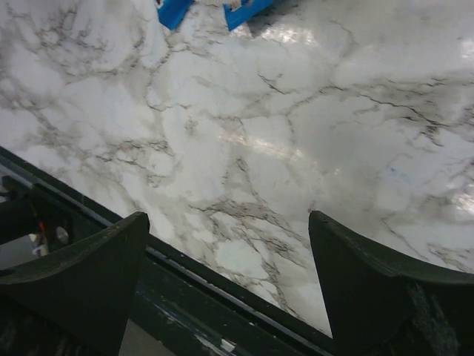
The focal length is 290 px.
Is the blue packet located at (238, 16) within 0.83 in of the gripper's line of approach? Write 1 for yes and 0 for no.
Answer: 0
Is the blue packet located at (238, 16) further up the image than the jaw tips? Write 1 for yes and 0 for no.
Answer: 1
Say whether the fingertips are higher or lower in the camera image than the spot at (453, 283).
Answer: higher
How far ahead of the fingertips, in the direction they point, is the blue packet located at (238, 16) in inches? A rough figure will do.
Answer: 5
